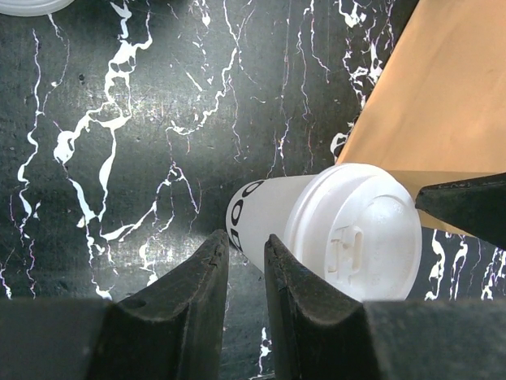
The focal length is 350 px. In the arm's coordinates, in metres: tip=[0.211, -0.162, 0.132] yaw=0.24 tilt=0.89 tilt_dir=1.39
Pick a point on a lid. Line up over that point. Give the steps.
Lid: at (353, 229)
Spot straight below the gripper: (173, 209)
Gap right in the image ~ 0.053 m
Gap up in the image ~ 0.001 m
Image right, in the arm's axes = (cos(yaw), sin(yaw)) = (cos(0.24), sin(0.24)) = (0.971, 0.238)
Image up, in the arm's axes = (-sin(yaw), cos(yaw)) = (-0.238, 0.971)
Move = gap right * image right + gap up * image up = 0.053 * (0.971, 0.238) + 0.001 * (-0.238, 0.971) = (0.051, 0.014) m
Target = tip + move = (0.211, -0.162) + (0.051, 0.014) = (0.262, -0.148) m
Length of the move = sqrt(0.051**2 + 0.014**2) = 0.053 m
Lined up before moving (within 0.02 m)? 0.053 >= 0.02, so no
